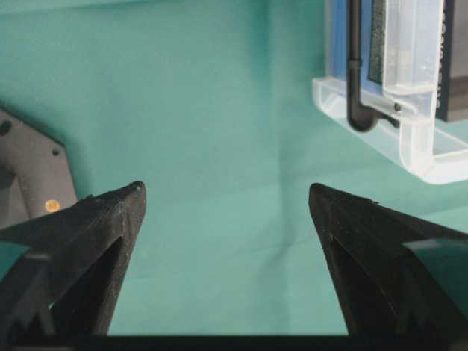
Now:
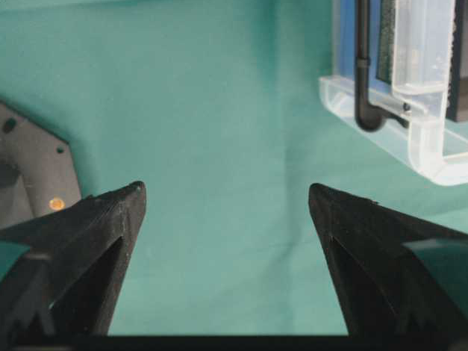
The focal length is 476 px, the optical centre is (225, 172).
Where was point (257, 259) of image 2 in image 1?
[253, 259]
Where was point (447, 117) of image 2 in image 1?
[437, 117]
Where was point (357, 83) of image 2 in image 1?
[349, 84]
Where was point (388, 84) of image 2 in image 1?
[379, 84]
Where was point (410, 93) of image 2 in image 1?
[401, 93]
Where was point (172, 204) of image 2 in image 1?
[168, 205]
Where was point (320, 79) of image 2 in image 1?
[313, 80]
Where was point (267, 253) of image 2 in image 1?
[262, 253]
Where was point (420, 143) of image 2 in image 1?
[411, 143]
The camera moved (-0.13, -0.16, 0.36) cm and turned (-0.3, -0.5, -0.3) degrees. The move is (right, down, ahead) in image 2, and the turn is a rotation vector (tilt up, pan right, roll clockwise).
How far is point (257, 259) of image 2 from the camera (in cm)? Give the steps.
Match in image 1: (253, 259)
Lens distortion: small
Without the rotation = (253, 259) rotated by (0.3, 0.5, 0.3) degrees = (257, 257)
Parallax in y = 257 - 259 = -2 px, too small to triangulate
Depth by eye ≈ 48.0 cm
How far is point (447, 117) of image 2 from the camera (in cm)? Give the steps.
Match in image 1: (437, 117)
Lens distortion: small
Without the rotation = (437, 117) rotated by (0.3, 0.5, 0.3) degrees = (442, 115)
Parallax in x = 442 - 447 = -5 px, too small to triangulate
Depth by eye ≈ 33.2 cm
